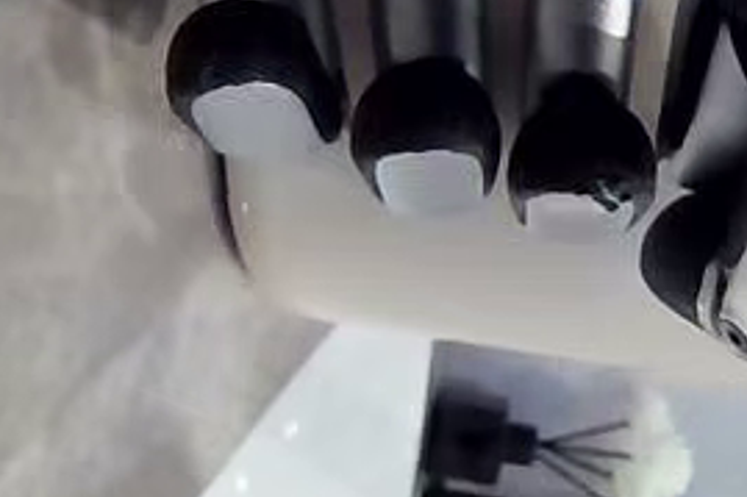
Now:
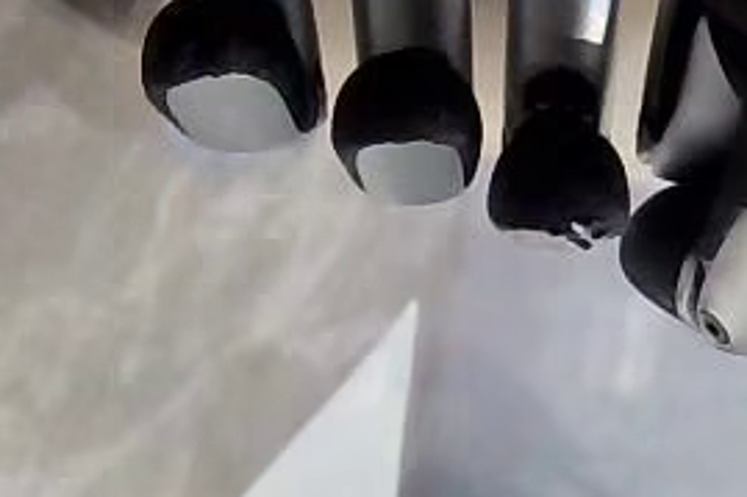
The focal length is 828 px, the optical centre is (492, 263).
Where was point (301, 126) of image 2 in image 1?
on the gripper
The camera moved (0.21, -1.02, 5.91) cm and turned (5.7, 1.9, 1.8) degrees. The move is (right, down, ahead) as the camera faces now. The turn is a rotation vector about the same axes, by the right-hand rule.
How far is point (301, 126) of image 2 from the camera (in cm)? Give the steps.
In image 1: it moves with the camera, so can't triangulate
Depth by eye ~ 10.2 cm
